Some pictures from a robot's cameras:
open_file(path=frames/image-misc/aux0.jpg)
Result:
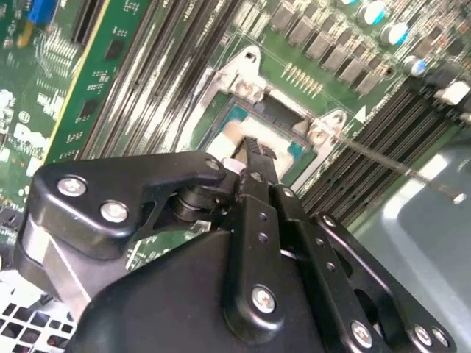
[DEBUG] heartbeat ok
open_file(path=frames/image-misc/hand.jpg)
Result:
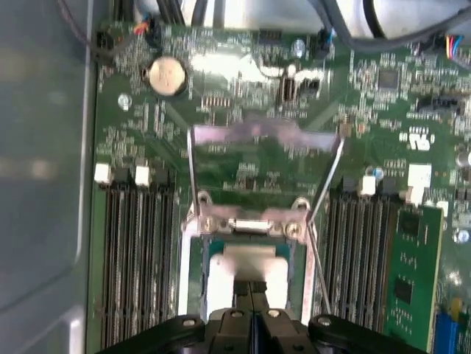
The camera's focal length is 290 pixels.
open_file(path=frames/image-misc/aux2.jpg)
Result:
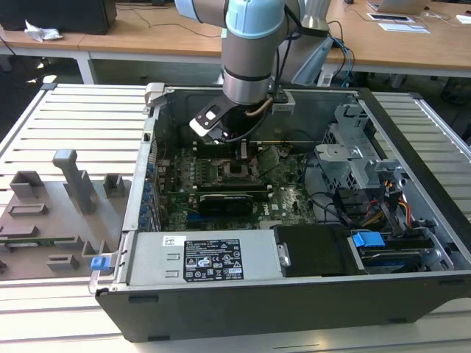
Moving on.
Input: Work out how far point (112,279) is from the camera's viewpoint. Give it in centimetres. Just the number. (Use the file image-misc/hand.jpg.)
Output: 16.4
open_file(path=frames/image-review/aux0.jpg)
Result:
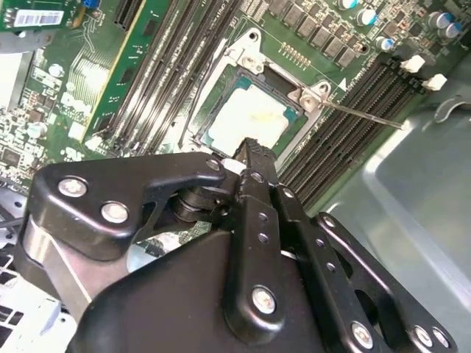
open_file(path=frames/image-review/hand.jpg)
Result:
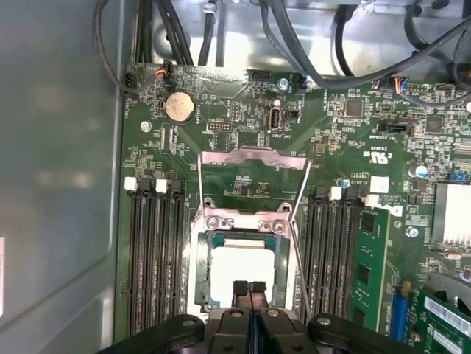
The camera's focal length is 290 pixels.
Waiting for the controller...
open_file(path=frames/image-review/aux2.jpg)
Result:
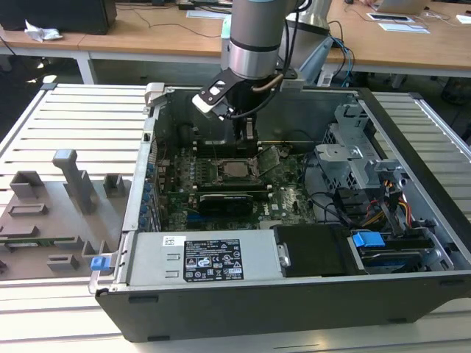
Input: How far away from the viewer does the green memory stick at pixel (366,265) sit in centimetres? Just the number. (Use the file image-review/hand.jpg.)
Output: 19.0
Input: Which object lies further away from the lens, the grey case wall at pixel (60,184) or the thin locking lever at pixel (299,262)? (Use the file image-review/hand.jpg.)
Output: thin locking lever
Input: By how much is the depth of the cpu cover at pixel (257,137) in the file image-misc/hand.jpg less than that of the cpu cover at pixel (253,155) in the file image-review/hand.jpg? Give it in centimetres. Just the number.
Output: 3.9
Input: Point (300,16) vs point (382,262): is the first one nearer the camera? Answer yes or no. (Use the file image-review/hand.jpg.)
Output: No
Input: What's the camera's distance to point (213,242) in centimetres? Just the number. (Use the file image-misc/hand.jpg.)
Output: 15.9
